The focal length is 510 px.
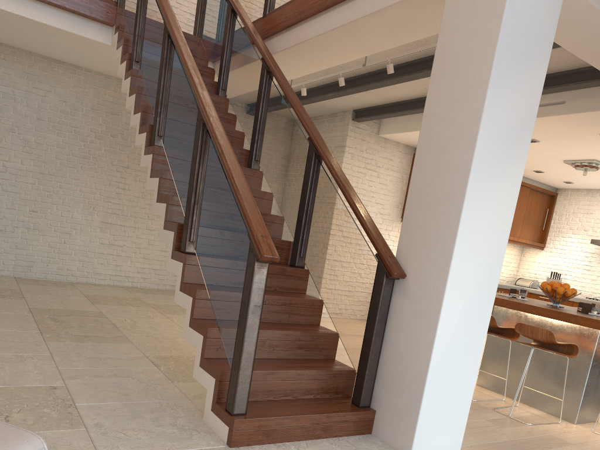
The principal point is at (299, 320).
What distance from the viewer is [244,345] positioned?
2688mm

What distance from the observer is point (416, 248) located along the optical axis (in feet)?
9.94

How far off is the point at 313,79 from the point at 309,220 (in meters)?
2.61

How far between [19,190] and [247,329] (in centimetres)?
552

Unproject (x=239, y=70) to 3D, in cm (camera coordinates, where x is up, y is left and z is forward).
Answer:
(246, 59, 503)

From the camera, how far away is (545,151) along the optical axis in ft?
22.6

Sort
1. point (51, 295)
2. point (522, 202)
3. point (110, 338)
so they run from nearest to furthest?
point (110, 338) → point (51, 295) → point (522, 202)

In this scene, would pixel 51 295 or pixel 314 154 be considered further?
pixel 51 295

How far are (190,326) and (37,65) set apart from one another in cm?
526

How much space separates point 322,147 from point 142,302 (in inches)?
148

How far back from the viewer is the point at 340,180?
3524 mm

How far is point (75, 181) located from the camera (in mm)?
6994

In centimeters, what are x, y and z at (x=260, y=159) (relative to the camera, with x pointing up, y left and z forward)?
(144, 36, 459)

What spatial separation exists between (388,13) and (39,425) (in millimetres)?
3612

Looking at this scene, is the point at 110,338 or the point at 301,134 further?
the point at 110,338

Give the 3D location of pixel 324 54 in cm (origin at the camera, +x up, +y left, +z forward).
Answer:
(250, -23, 481)

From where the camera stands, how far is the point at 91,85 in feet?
22.4

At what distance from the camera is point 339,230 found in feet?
11.7

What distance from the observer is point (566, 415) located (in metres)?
4.34

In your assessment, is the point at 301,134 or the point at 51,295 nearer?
the point at 301,134

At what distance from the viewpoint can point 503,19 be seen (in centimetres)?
261

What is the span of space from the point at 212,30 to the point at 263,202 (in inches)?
102

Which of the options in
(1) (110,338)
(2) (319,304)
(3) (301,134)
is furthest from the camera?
(1) (110,338)
